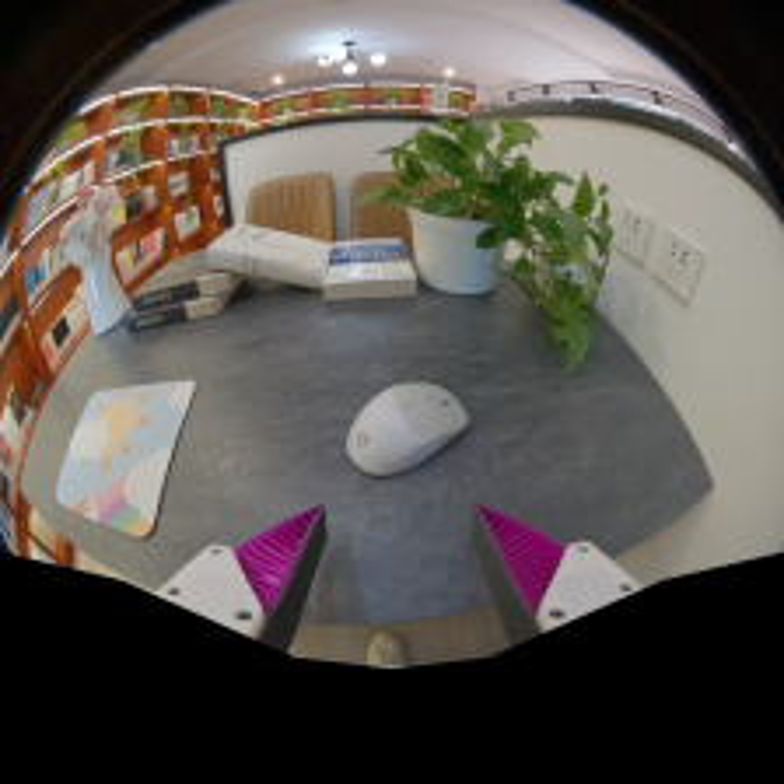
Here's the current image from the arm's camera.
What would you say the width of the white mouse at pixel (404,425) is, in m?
0.059 metres
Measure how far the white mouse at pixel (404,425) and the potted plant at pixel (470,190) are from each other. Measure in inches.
11.5 inches
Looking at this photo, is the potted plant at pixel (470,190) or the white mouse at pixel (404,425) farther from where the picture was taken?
the potted plant
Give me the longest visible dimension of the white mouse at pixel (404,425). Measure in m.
0.096 metres
